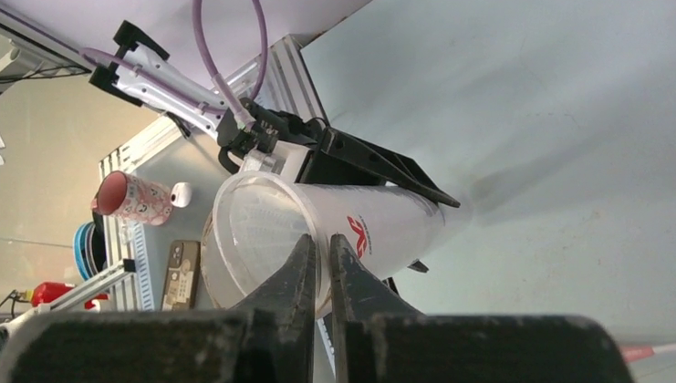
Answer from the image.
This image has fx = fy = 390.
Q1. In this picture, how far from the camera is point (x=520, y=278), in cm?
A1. 50 centimetres.

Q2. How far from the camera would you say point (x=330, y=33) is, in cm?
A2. 74 centimetres.

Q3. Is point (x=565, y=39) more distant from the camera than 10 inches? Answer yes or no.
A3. Yes.

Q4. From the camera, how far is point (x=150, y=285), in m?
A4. 0.78 metres.

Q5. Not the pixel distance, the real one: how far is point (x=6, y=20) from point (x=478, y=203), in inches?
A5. 29 inches.

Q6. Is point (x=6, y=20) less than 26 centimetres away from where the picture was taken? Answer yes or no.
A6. No.

